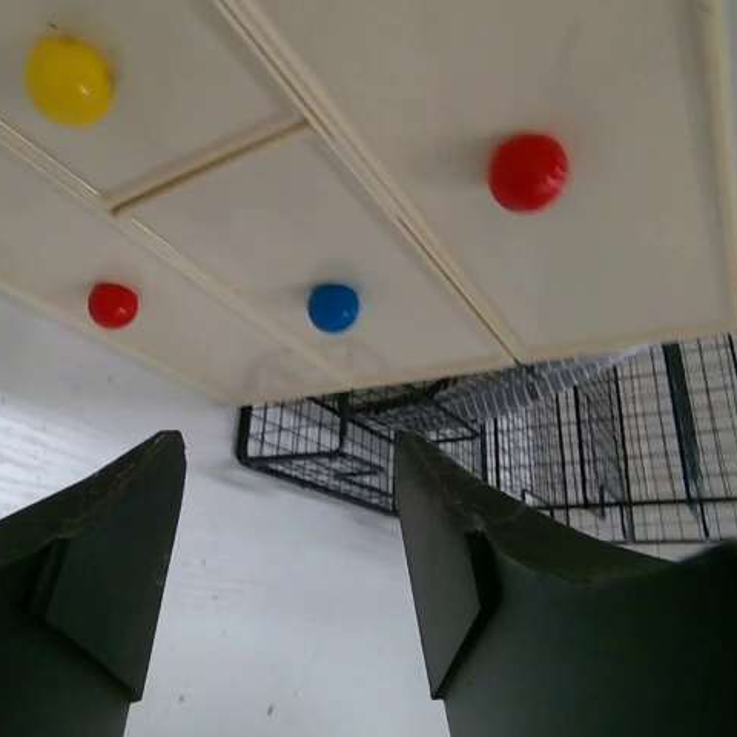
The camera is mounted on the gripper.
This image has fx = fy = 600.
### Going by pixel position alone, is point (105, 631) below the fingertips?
Yes

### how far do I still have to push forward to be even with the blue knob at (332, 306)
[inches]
2.9 inches

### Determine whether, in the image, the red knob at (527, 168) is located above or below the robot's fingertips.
Above

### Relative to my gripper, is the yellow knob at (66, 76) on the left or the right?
Left

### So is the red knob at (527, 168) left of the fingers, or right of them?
Right

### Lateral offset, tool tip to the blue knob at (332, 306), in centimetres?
Right: 1.5 centimetres

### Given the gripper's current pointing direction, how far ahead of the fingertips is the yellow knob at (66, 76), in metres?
0.056 metres

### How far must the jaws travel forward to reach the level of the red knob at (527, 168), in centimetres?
4.8 centimetres

